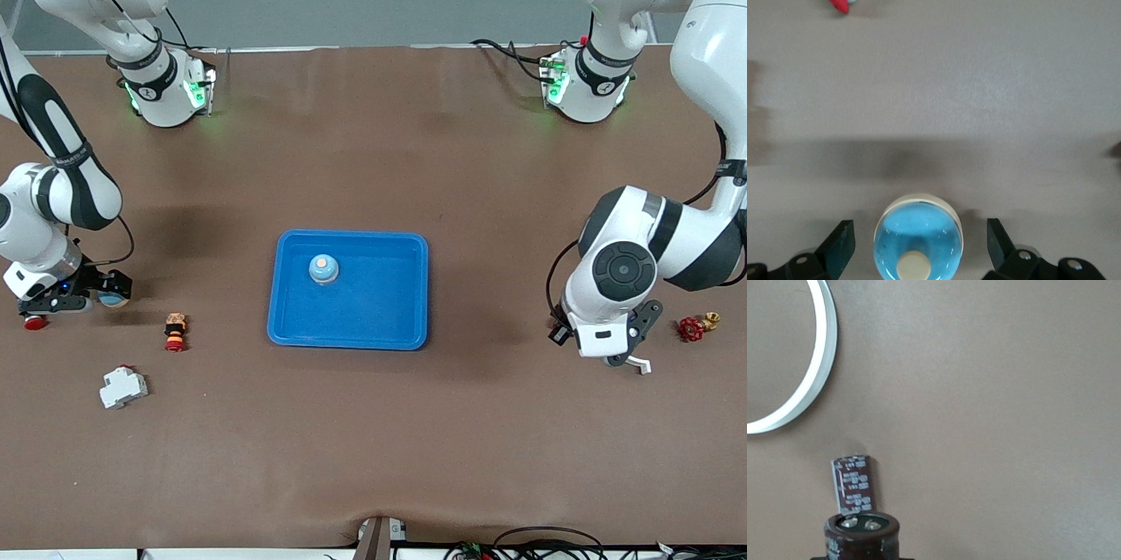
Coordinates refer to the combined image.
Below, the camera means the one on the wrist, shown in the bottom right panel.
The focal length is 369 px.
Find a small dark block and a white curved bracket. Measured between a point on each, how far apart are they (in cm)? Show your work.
Small dark block: pixel (856, 485), depth: about 27.2 cm
White curved bracket: pixel (793, 405), depth: about 27.9 cm
Gap in the image plane: about 7.7 cm
Depth gap = 27.9 - 27.2 = 0.7 cm
Straight-line distance = sqrt(gap in the image plane^2 + depth gap^2) = sqrt(7.7^2 + 0.7^2) = 7.7 cm
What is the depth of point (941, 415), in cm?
28.2
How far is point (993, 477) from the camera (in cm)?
27.8
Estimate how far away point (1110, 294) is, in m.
0.251
